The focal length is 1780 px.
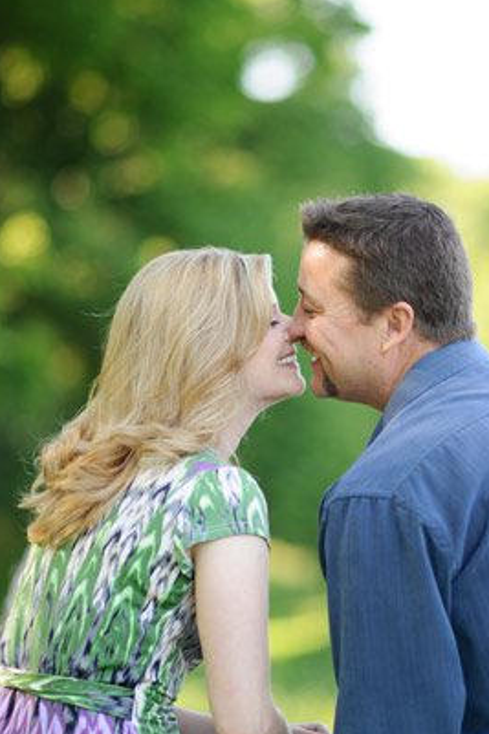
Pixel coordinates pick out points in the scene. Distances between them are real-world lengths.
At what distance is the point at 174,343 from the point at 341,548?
1.71 feet

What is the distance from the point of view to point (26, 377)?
14654mm

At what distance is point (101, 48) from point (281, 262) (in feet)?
15.7

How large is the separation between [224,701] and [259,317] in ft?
2.16

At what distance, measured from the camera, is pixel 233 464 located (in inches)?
113

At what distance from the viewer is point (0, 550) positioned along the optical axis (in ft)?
61.1

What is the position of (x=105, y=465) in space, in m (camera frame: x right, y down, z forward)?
(-0.22, 0.15, 2.79)

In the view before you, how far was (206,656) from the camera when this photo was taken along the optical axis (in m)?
2.63

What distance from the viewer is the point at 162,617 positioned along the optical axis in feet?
8.68

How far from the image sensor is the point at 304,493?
19639 mm

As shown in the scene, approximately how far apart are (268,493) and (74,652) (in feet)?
56.2

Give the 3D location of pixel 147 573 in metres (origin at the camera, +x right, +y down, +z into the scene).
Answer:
(-0.14, 0.31, 2.64)

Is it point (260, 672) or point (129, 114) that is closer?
point (260, 672)

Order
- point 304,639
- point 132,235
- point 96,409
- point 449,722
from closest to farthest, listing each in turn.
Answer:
point 449,722
point 96,409
point 304,639
point 132,235

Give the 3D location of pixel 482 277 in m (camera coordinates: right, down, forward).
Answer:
(7.11, -2.68, 53.07)

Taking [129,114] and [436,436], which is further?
[129,114]

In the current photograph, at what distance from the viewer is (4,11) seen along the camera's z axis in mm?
14848

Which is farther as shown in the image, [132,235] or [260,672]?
[132,235]

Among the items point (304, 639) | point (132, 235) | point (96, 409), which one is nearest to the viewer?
point (96, 409)

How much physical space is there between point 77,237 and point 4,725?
46.9 ft

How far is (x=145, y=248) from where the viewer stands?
18.1m

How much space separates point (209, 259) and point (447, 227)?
1.30ft

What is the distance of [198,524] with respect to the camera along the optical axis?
104 inches
